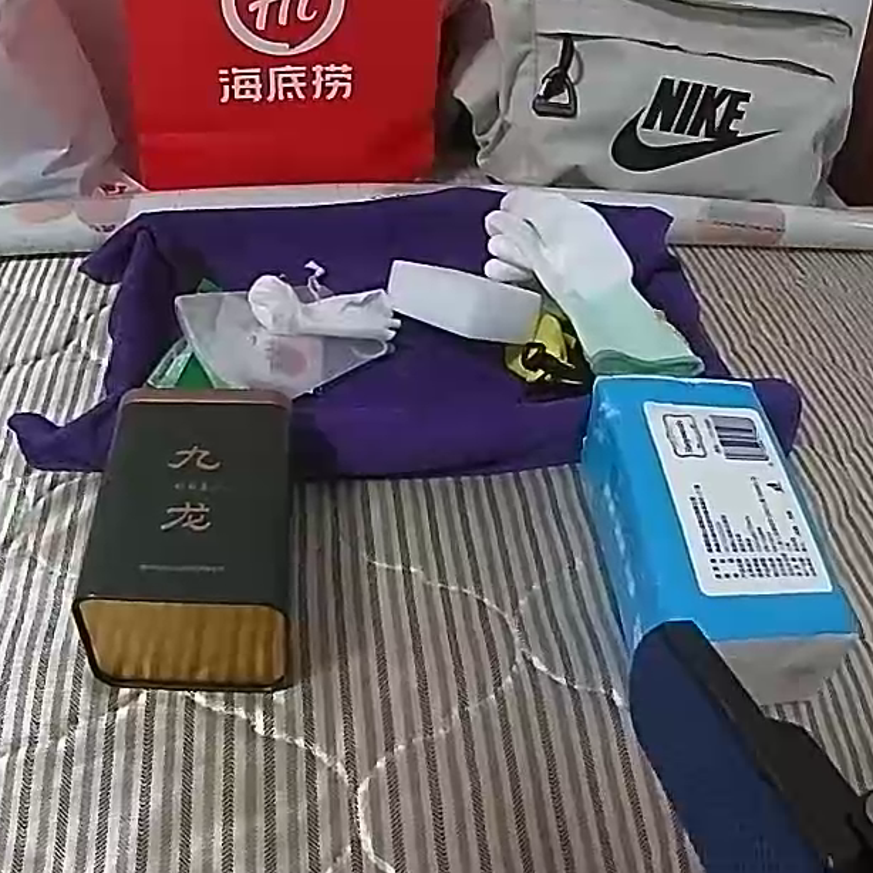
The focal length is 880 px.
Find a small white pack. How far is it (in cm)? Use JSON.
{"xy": [458, 299], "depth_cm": 47.4}
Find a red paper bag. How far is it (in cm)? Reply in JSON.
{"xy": [280, 0], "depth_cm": 56.2}
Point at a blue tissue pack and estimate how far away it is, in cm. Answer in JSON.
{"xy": [721, 526], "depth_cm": 33.3}
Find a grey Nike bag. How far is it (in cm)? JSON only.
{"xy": [664, 86], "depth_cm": 58.7}
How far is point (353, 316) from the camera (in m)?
0.503
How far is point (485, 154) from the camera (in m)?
0.673
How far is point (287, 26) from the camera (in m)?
0.575
